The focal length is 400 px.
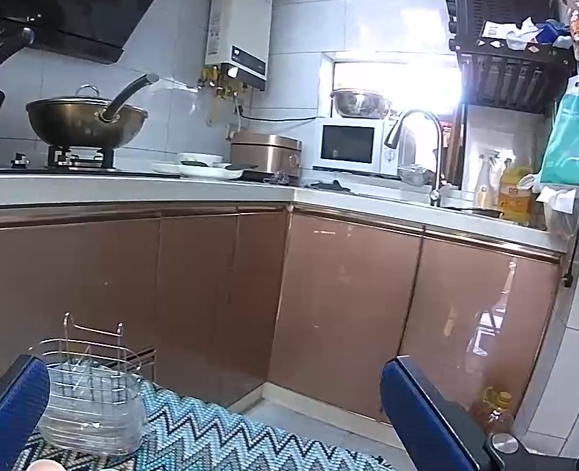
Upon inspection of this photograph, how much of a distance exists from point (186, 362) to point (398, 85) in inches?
57.17

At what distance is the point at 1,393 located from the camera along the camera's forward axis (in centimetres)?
7.4

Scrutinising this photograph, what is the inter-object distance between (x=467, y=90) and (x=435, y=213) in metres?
0.619

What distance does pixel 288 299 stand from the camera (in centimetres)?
134.6

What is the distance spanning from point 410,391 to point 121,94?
2.635 ft

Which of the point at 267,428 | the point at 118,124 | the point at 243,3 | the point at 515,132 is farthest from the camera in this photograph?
the point at 243,3

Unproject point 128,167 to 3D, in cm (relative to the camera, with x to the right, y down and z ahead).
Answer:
(-56.8, -24.9, 131.3)

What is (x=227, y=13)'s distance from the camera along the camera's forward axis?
1523mm

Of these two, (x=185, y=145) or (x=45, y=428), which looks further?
(x=185, y=145)

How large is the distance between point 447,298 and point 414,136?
30.85 inches

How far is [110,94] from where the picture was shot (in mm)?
1222

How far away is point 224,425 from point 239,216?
62.2cm

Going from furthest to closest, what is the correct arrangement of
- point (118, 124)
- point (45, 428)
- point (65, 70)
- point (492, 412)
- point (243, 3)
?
point (243, 3) > point (65, 70) > point (492, 412) > point (118, 124) > point (45, 428)

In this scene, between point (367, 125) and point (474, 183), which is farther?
point (367, 125)

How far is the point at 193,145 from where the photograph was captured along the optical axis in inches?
65.25

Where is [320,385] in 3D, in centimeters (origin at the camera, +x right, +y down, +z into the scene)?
(12.2, 52.4, 131.9)

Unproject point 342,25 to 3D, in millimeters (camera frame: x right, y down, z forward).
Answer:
(296, -1021, 1736)

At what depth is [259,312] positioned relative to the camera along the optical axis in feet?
4.135

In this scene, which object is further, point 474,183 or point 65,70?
point 474,183

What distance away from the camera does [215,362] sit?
108.1 centimetres

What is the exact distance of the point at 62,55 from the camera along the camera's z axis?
1.014 m

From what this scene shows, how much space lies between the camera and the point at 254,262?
116.9 centimetres

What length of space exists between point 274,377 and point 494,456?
1.419 m
